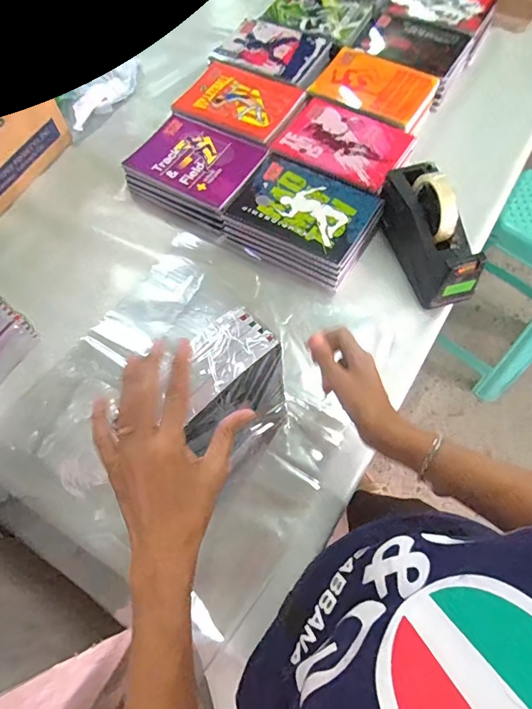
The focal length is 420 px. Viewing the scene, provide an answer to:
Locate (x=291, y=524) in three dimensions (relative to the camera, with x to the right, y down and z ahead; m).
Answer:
(0.030, 0.199, 0.497)

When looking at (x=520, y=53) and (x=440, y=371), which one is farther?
(x=440, y=371)

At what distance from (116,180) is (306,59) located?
409 millimetres

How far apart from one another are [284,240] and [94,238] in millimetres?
307

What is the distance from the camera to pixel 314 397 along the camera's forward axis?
1.866ft

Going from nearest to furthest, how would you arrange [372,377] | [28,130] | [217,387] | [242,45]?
[217,387] → [372,377] → [28,130] → [242,45]

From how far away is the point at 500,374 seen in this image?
1244 millimetres

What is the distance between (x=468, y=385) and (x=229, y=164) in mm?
1052

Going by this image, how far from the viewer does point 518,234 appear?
96.9 cm

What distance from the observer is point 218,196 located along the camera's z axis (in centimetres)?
65.1

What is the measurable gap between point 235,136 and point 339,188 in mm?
202

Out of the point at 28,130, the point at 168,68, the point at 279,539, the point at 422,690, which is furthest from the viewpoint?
the point at 168,68

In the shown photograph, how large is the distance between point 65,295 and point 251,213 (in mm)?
305

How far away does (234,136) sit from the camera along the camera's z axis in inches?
27.55

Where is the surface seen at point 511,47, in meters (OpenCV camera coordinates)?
(0.484, -0.606, 0.837)

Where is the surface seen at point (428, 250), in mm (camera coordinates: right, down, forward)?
(225, -144, 586)

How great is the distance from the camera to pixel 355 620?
303mm

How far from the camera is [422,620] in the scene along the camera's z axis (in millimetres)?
247

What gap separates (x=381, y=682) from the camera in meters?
0.23

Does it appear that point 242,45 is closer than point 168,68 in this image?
Yes

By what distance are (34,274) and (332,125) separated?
20.92 inches

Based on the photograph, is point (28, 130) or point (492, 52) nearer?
point (28, 130)

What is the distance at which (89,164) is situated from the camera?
75.4cm
